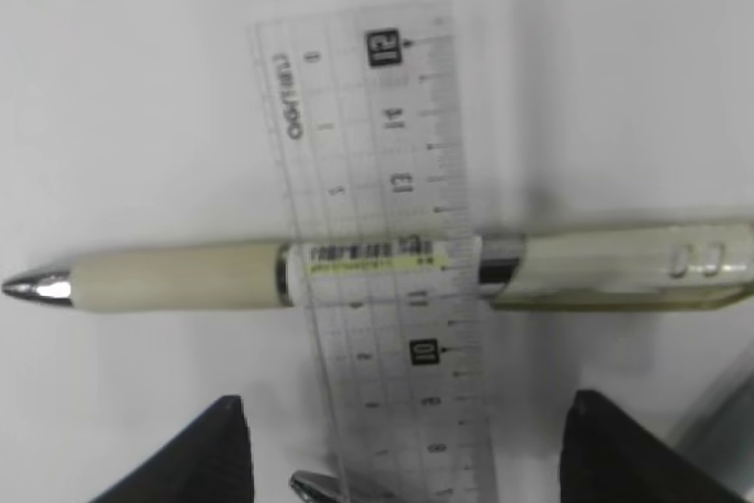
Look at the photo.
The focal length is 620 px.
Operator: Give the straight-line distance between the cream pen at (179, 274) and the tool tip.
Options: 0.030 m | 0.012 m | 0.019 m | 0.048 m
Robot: 0.048 m
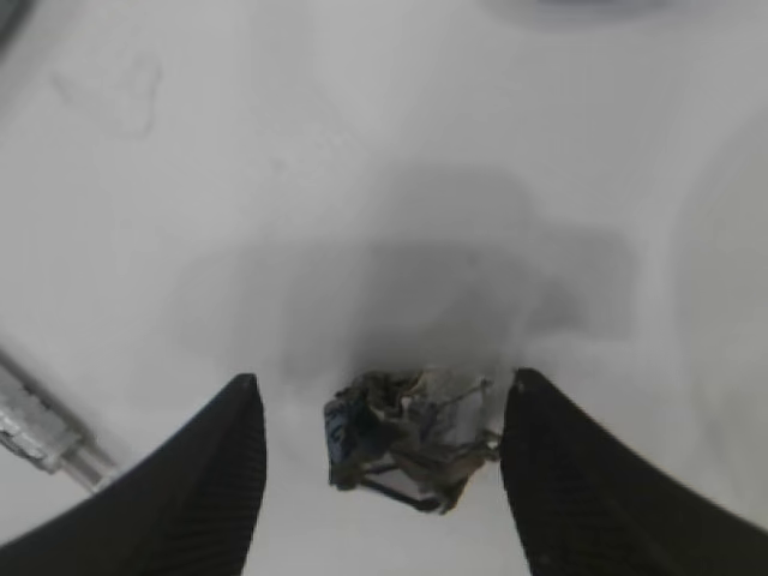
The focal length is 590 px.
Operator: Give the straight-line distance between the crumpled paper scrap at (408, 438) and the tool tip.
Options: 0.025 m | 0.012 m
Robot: 0.012 m
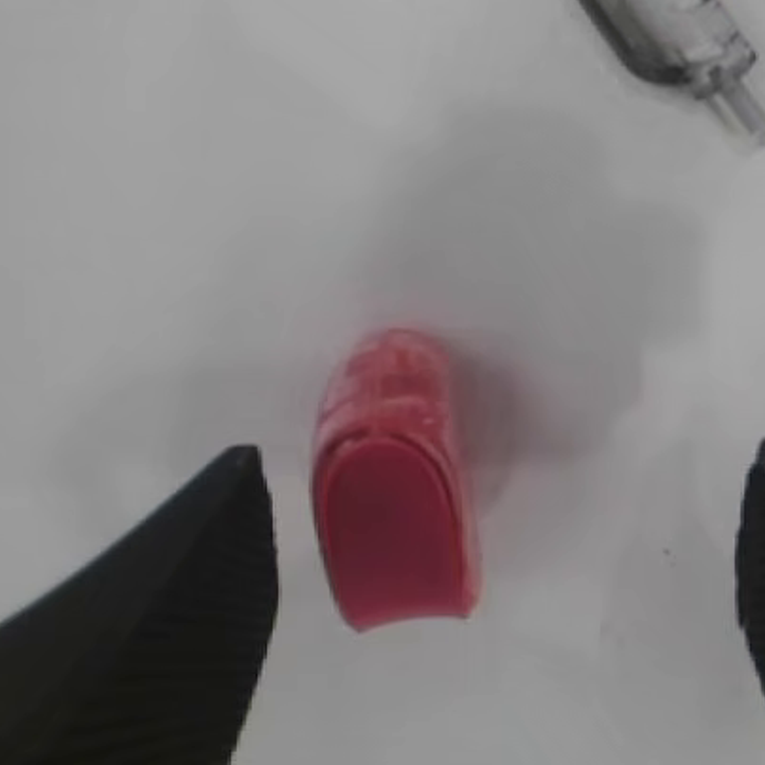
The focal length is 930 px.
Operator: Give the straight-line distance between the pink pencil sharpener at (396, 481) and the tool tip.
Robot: 0.014 m
